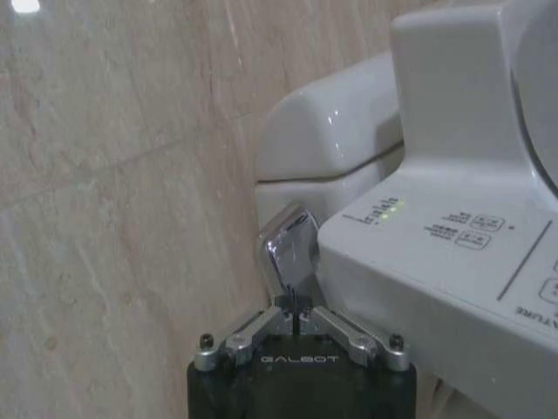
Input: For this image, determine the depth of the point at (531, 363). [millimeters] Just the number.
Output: 94
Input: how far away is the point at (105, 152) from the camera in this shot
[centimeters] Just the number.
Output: 29.7
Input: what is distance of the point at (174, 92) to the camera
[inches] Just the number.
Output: 13.1
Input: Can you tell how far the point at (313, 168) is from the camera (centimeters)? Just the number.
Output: 26.2
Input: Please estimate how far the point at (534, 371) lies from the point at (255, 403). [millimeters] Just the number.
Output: 97
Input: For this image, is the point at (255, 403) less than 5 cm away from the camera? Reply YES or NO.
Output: NO.
